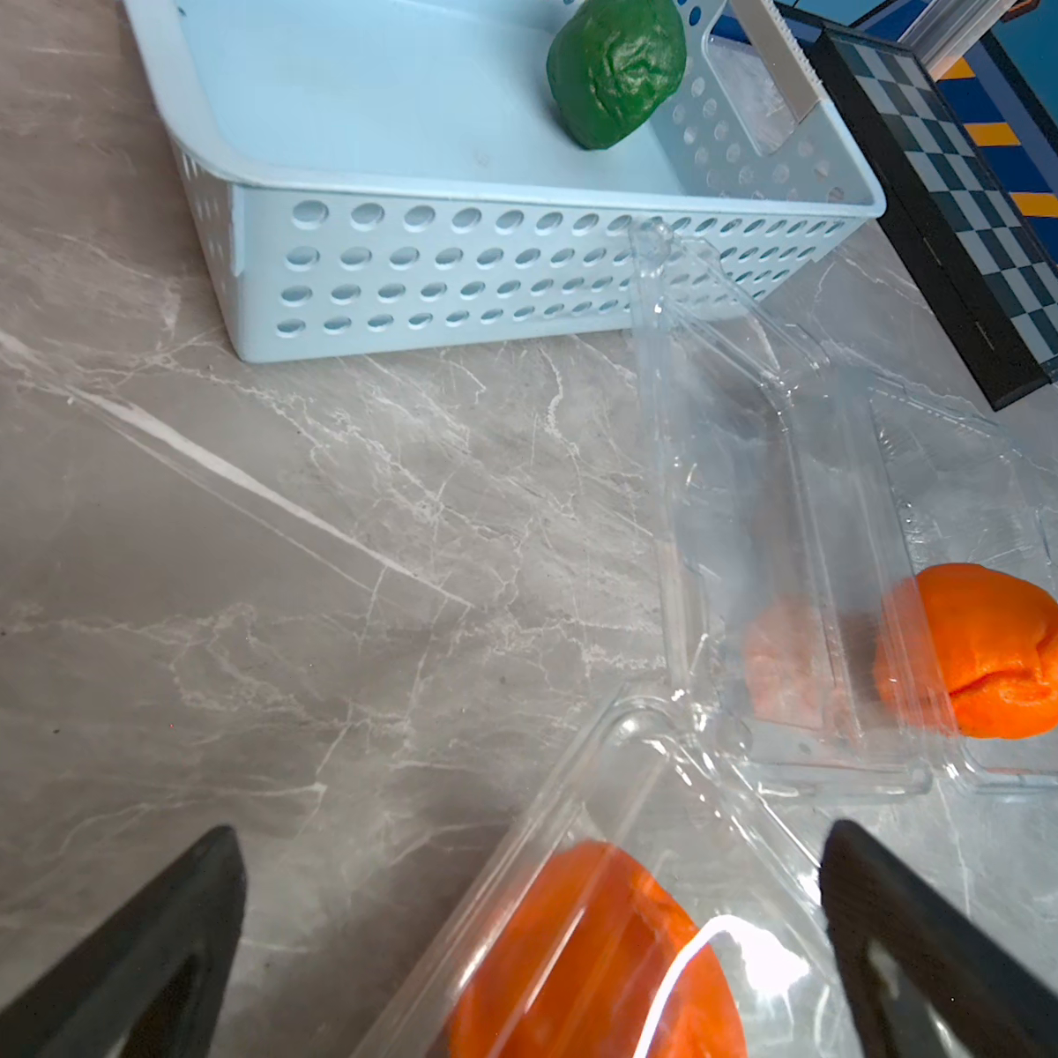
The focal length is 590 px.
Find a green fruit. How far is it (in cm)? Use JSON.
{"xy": [618, 49], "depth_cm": 28.5}
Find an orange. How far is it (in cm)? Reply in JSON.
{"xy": [994, 619], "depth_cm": 25.4}
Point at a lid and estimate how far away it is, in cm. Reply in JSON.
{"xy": [636, 938], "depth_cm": 14.4}
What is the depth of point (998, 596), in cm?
26.1
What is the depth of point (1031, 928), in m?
0.274
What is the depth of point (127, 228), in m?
0.197
